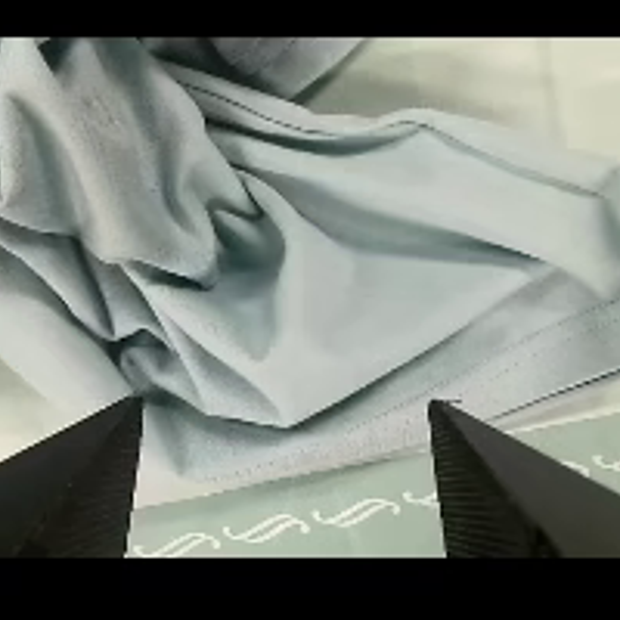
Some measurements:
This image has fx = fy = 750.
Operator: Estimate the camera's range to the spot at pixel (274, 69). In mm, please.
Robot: Around 246 millimetres
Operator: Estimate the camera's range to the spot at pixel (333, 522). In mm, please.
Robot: Around 284 millimetres
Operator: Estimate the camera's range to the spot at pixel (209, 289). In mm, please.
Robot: Around 254 millimetres
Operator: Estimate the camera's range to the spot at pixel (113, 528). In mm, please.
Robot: Around 104 millimetres
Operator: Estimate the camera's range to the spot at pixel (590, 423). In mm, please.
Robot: Around 273 millimetres
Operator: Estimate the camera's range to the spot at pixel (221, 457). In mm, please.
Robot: Around 281 millimetres
